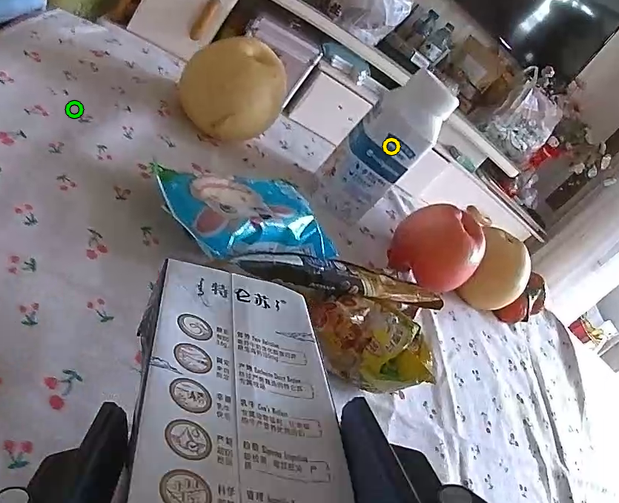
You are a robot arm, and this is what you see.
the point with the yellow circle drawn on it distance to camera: 12.9 inches.
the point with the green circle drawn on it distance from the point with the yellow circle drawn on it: 8.7 inches.
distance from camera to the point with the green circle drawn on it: 10.0 inches.
